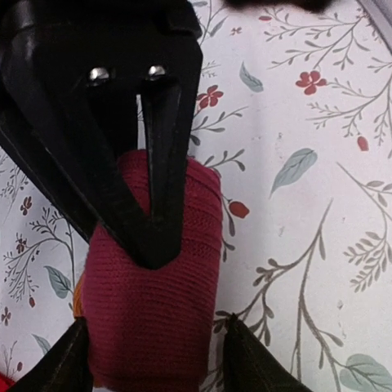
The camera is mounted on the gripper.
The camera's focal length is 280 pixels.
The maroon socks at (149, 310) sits 1.9 centimetres from the gripper's fingertips.
